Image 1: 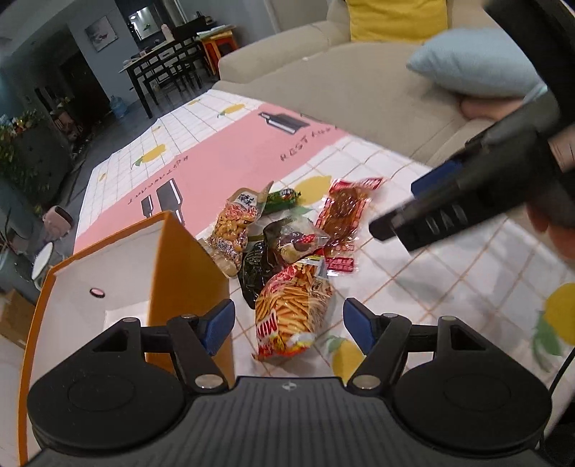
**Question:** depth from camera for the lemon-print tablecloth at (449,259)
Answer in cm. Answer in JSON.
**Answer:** {"answer_cm": 23.1}

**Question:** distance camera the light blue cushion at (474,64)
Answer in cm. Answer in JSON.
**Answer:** {"answer_cm": 28.9}

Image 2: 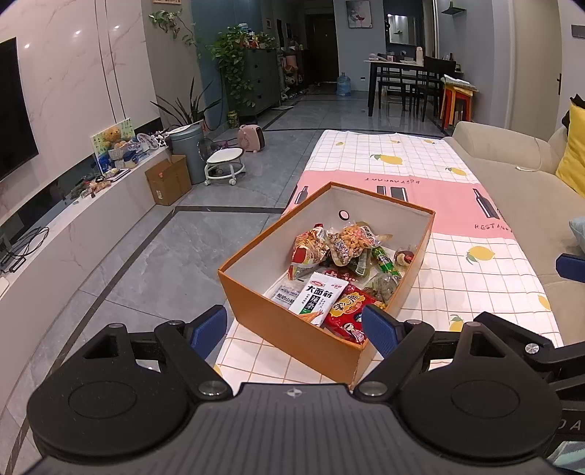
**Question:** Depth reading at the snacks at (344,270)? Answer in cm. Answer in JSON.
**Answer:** {"answer_cm": 46.2}

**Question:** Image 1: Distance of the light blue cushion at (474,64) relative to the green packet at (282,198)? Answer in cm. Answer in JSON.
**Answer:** {"answer_cm": 39.4}

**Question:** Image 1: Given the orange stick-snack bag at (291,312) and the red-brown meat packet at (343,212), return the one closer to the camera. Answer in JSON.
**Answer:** {"answer": "orange stick-snack bag"}

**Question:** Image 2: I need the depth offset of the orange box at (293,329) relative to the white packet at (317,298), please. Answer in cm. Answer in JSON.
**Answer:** {"answer_cm": -10.2}

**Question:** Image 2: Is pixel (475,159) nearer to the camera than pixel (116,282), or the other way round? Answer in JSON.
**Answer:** {"answer": "pixel (475,159)"}

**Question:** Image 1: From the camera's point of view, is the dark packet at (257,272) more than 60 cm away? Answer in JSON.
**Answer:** {"answer": false}

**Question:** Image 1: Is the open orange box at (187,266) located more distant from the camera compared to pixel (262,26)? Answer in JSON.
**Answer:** {"answer": false}

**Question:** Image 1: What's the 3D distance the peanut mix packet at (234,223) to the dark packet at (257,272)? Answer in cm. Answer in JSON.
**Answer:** {"answer_cm": 8.0}

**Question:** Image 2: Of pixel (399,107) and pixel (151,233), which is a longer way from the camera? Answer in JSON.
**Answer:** {"answer": "pixel (399,107)"}

